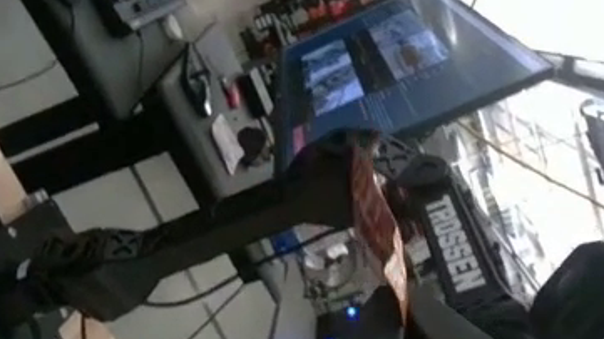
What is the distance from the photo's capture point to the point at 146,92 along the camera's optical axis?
0.961 meters

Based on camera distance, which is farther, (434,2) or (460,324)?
(434,2)

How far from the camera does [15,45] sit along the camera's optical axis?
7.317 feet

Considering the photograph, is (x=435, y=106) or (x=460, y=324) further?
(x=435, y=106)

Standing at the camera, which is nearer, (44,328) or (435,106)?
(44,328)

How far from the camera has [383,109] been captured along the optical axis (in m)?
0.851

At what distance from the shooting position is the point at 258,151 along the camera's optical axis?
110.8 cm

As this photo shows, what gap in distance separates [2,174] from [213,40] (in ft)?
2.170

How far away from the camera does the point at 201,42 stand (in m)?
1.144

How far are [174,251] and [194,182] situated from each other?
1.409 feet

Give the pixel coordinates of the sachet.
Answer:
(372, 211)

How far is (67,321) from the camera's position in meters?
0.663

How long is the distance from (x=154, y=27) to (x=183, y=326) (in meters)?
2.064

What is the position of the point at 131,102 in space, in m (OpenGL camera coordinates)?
(-0.276, 0.107, -0.920)

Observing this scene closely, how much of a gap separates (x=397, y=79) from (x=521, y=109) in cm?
376.3

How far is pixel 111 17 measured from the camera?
928 millimetres

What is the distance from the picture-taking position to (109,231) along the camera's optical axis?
0.531 m

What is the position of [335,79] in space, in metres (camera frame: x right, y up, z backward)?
(0.067, 0.171, -1.052)
